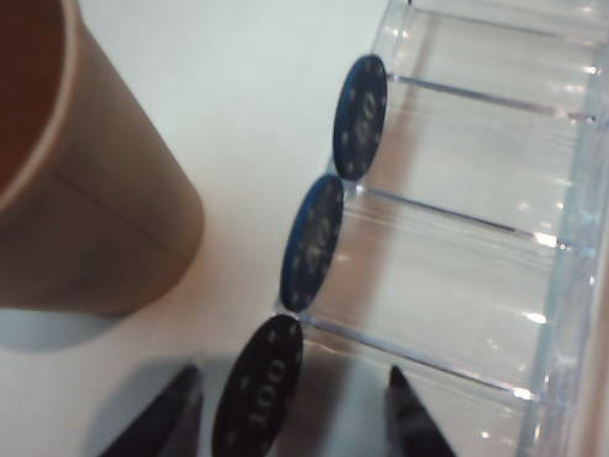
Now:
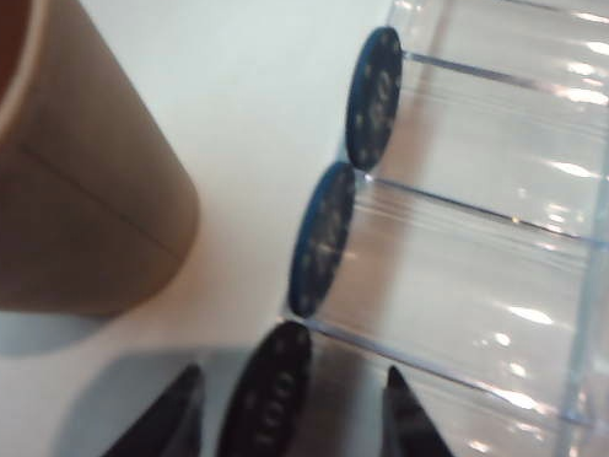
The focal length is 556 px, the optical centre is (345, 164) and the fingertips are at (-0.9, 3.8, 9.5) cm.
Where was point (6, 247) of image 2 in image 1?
[36, 255]
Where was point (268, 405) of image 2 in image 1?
[261, 389]
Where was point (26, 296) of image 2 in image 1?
[49, 298]
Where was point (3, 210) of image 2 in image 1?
[35, 225]
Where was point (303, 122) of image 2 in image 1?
[298, 137]
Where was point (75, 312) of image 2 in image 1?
[90, 311]
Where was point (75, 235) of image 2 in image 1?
[93, 244]
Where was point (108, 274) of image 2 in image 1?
[121, 277]
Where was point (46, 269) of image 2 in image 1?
[66, 273]
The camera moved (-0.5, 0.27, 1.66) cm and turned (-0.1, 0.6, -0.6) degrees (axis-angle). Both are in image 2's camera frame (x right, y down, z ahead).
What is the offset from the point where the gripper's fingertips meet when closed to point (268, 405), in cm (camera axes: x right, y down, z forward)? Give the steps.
Same point in image 1: (261, 389)
Lens distortion: small
Without the rotation = (261, 389) rotated by (0.1, -0.6, 0.6) degrees = (253, 387)
Shift in y = 387 - 405 = -18 px
Pixels from centre = 387 - 164 = 223 px
Depth = (focal length · move down - pixels from centre · move ahead) / shift = (556 · 0.27 - 223 · 1.66) / (-18) = (150.12 - 370.18) / (-18) = -220.06 / (-18) = 12.2 cm
Right of the camera = (x - centre x) · depth / focal length = (268 - 345) · 12.2 / 556 = -1.7 cm
Down from the camera = (y - centre y) · depth / focal length = (405 - 164) · 12.2 / 556 = 5.3 cm
Offset = (right, down, depth) - fingertips = (-1.7, 5.3, 12.2) - (-0.9, 3.8, 9.5) = (-0.8, 1.5, 2.7) cm
Between the fingers? no
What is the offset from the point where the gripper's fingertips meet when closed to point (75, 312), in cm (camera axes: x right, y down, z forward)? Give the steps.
Same point in image 1: (90, 311)
Lens distortion: small, but the parallax is too slight for a reliable depth
Depth by eye ≈ 13.7 cm
Right of the camera = (x - centre x) · depth / focal length = (75 - 345) · 13.7 / 556 = -6.7 cm
Down from the camera = (y - centre y) · depth / focal length = (312 - 164) · 13.7 / 556 = 3.6 cm
Offset = (right, down, depth) - fingertips = (-6.7, 3.6, 13.7) - (-0.9, 3.8, 9.5) = (-5.8, -0.2, 4.2) cm
Between the fingers? no
